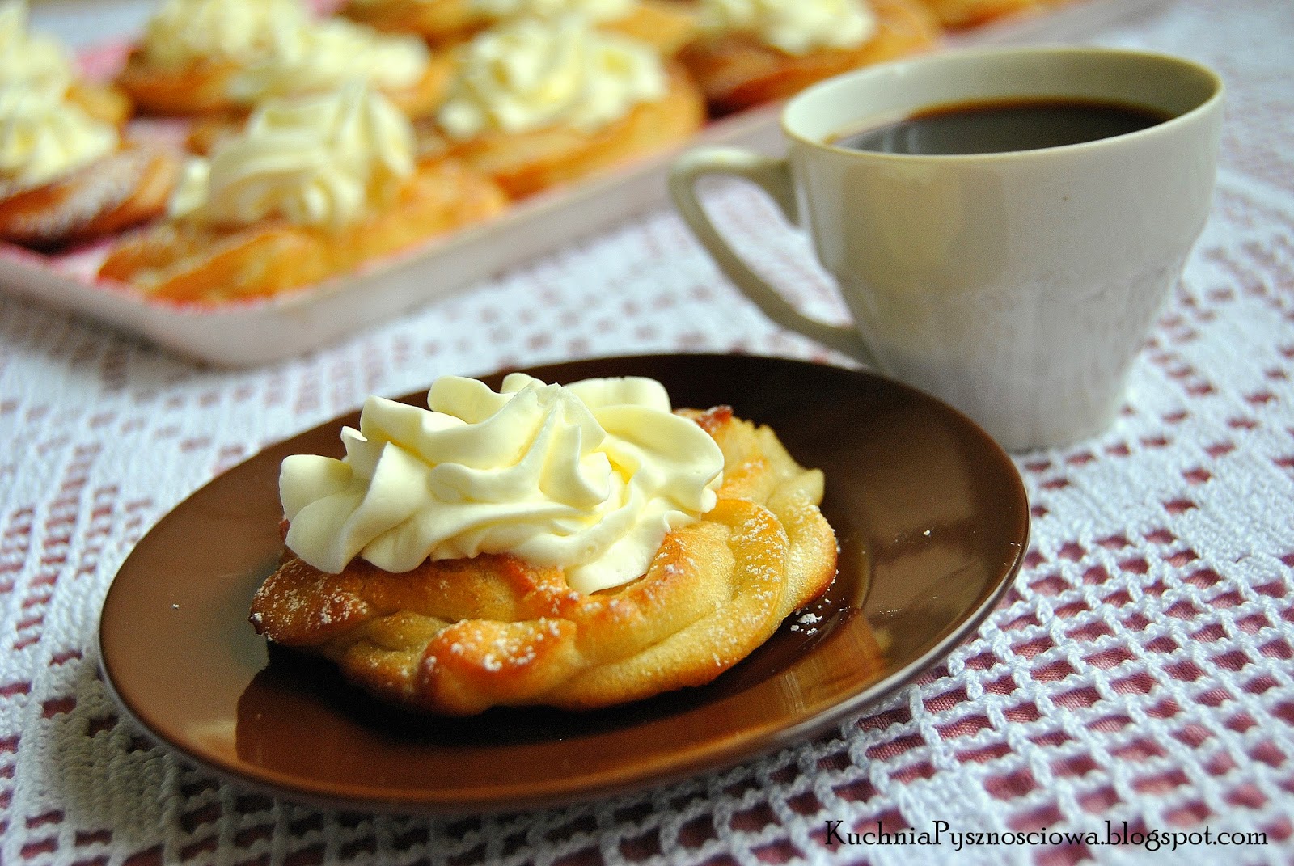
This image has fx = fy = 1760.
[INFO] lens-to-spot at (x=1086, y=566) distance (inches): 12.9
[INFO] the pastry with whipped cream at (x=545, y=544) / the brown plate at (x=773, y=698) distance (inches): 1.9
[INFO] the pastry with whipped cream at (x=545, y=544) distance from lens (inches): 11.5
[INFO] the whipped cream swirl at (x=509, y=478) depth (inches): 11.6
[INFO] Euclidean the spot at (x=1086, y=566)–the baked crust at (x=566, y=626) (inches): 4.2
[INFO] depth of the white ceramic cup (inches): 13.4
